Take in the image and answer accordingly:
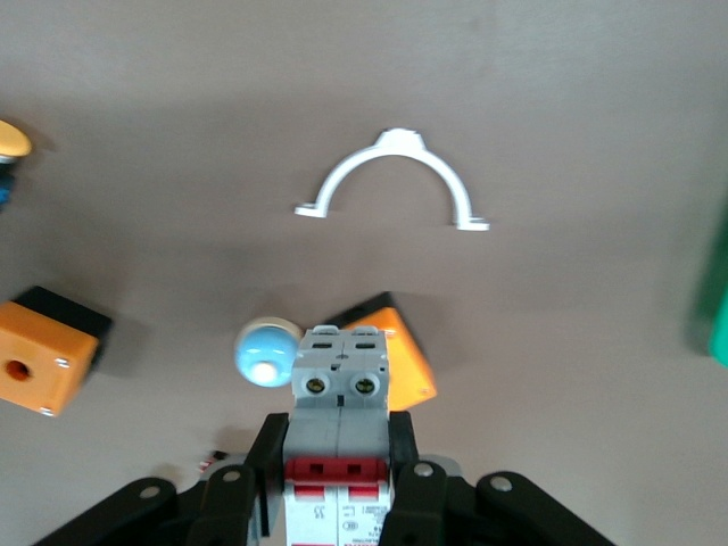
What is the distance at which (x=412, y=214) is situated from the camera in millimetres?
372

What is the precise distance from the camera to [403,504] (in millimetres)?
101

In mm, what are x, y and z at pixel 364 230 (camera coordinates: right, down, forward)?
(-2, -38, 377)

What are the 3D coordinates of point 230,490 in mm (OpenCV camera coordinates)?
(-34, 54, 109)

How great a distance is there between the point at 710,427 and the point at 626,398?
107 millimetres

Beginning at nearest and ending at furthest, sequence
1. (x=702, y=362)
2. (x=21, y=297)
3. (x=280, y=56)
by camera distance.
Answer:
(x=280, y=56)
(x=21, y=297)
(x=702, y=362)

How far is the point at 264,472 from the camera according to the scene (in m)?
0.12

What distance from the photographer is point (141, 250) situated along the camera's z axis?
386 millimetres

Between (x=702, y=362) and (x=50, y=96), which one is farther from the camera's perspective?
(x=702, y=362)

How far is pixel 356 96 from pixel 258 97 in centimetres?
7.4

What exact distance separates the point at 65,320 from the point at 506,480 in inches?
16.16

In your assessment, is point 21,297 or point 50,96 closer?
point 50,96

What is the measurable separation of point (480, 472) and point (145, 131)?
0.48 metres

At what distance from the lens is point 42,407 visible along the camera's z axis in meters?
0.38

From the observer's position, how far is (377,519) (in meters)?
0.15

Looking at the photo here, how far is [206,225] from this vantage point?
37.6cm

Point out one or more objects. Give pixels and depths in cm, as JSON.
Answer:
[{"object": "breaker", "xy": [342, 381], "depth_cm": 16.0}]

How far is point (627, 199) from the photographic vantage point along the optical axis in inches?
14.41
